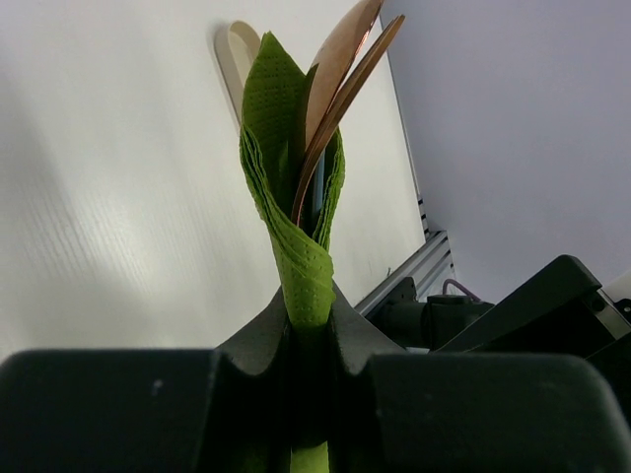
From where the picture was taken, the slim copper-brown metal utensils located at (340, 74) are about 10.1cm away.
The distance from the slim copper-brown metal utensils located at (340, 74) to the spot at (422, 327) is 45.3cm.
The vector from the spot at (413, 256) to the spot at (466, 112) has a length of 28.1cm.
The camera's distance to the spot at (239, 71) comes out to 36.0cm.
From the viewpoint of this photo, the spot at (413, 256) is 67.0cm away.
